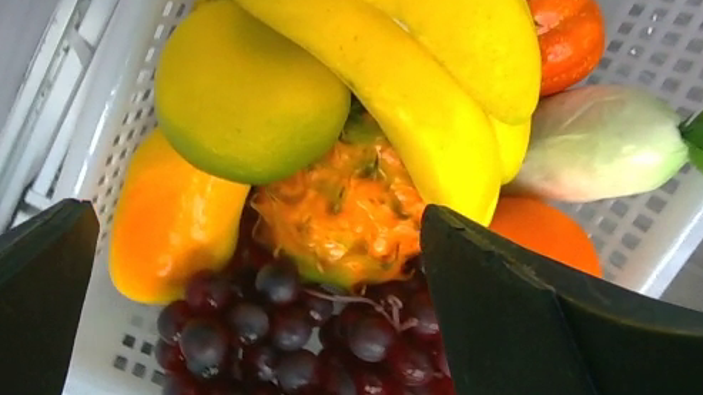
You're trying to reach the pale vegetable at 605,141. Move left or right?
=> right
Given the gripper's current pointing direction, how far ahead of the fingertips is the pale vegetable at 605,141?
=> 71 mm
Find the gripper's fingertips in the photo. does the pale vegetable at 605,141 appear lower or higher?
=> higher
